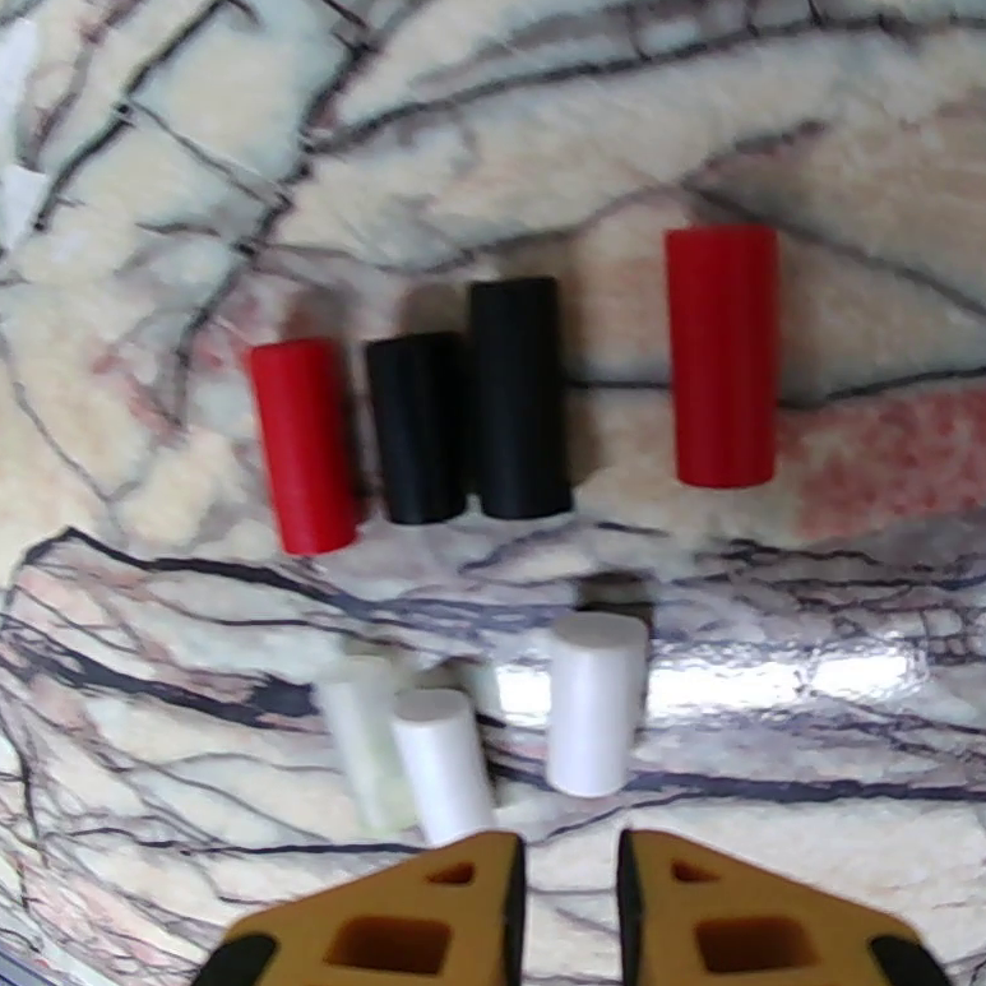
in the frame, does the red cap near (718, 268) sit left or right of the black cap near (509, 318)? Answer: Right.
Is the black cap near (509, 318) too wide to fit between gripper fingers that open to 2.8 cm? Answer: No.
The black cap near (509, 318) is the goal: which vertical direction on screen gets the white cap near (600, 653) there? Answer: Up.
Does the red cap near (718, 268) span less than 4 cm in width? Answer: Yes.
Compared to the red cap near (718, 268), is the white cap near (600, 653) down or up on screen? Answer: Down.
